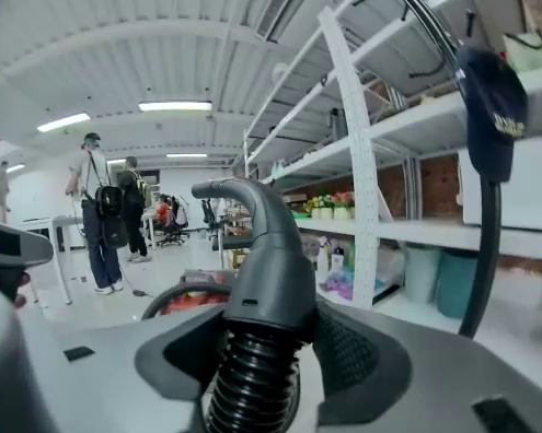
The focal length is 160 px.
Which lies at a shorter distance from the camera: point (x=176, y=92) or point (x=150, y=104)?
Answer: point (x=150, y=104)
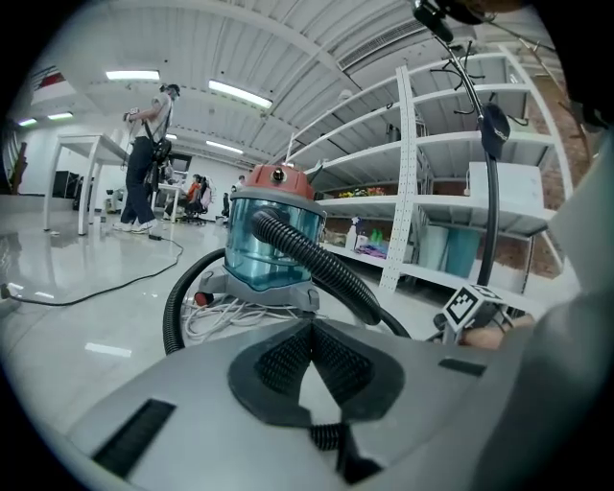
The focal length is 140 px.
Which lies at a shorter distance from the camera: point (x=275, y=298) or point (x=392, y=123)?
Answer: point (x=275, y=298)
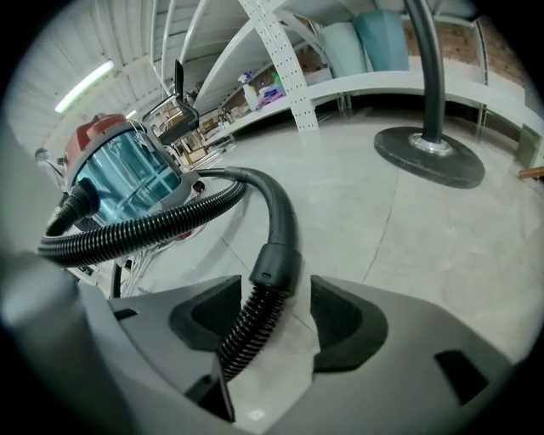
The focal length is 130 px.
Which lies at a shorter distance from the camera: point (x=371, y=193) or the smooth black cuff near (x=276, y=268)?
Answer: smooth black cuff near (x=276, y=268)
